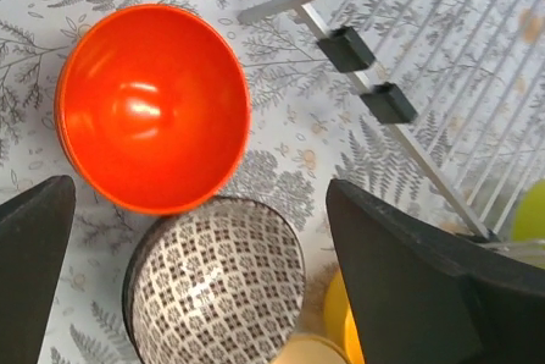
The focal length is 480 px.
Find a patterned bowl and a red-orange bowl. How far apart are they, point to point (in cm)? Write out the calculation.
Patterned bowl: at (215, 283), depth: about 32.8 cm
Red-orange bowl: at (153, 108), depth: about 30.1 cm
Gap in the image plane: about 12.6 cm
Depth gap = 32.8 - 30.1 = 2.7 cm
Straight-line distance = sqrt(gap in the image plane^2 + depth gap^2) = sqrt(12.6^2 + 2.7^2) = 12.9 cm
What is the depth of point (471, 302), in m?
0.070
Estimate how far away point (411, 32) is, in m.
0.446
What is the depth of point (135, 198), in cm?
26.8
